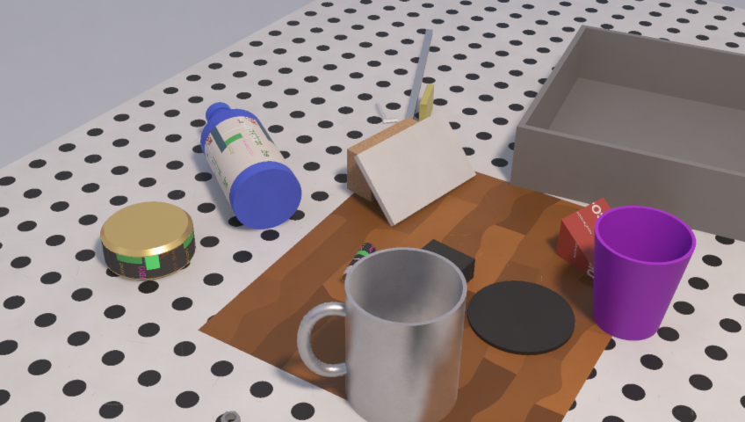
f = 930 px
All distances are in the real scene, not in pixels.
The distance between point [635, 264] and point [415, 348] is 0.201 meters.
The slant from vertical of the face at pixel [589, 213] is 55 degrees.
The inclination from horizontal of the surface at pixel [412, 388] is 90 degrees.
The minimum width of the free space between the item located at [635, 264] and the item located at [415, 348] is 0.132 meters.
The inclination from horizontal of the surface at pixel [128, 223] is 0 degrees.
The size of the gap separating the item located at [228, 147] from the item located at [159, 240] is 0.041 meters.
